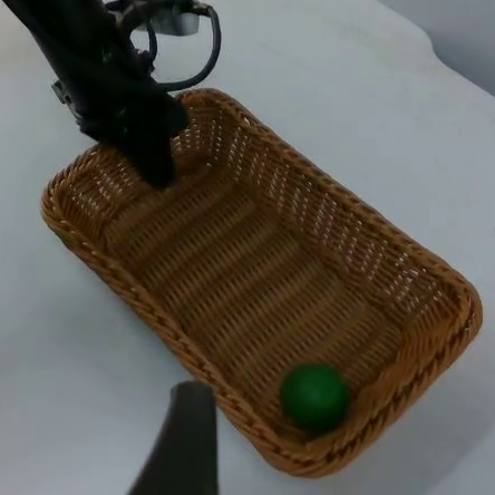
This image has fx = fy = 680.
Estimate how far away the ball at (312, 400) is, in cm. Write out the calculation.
Actual size ≈ 4.6 cm
Opposite edges: (291, 420), (340, 375)
Size in pixels = √((340 − 291)² + (420 − 375)²) = 67 px
Distance = focal length × actual size / size in pixels = 680 × 4.6 / 67 = 46.7 cm
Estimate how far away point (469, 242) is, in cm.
57.5
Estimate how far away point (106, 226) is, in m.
0.560
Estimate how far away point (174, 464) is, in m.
0.089
